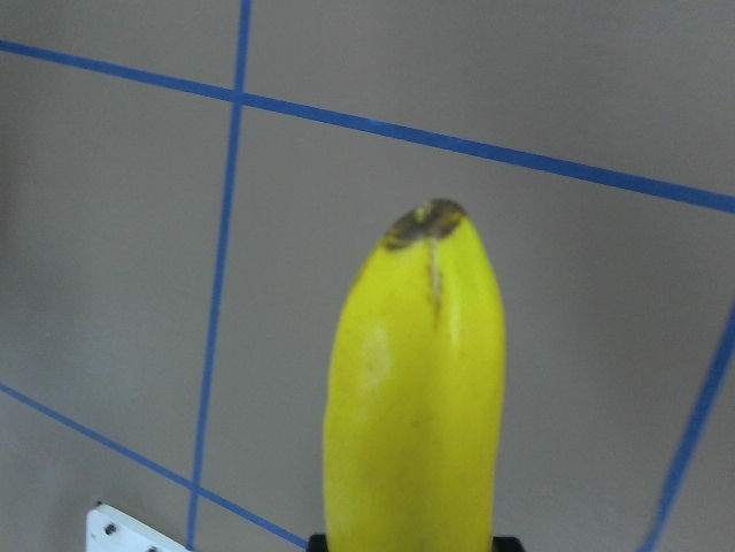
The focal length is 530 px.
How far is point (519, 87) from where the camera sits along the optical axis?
36.6 centimetres

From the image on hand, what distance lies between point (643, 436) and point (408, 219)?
13.74 inches

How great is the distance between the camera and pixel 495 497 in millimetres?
433

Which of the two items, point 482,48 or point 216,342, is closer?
point 482,48

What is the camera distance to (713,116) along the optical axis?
0.329m

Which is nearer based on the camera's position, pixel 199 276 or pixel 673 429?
pixel 673 429

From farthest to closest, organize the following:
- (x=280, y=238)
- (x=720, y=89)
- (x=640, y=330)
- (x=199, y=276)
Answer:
(x=199, y=276)
(x=280, y=238)
(x=640, y=330)
(x=720, y=89)

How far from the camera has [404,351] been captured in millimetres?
109

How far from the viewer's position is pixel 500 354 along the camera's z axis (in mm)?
117

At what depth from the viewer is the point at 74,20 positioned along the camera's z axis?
493mm

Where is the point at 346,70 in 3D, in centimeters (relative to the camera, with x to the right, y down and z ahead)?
(-1.7, -15.7, 40.8)

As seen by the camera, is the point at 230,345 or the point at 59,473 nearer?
the point at 230,345

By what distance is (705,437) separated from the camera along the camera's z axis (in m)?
0.367

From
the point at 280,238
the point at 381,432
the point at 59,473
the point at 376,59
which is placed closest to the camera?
the point at 381,432

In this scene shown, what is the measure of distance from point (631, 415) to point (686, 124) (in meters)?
0.203

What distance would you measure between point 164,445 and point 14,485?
28.1 centimetres

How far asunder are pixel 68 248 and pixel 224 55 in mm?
273

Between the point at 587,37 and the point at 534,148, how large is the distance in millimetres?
76

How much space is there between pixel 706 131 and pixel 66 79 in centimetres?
54.5

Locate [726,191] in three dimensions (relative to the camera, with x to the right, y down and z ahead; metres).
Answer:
(0.227, -0.052, 0.334)

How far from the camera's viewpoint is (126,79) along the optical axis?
48.5 cm

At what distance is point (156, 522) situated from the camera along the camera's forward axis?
0.591 metres

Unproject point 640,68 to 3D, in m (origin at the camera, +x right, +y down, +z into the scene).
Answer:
(0.174, -0.131, 0.338)
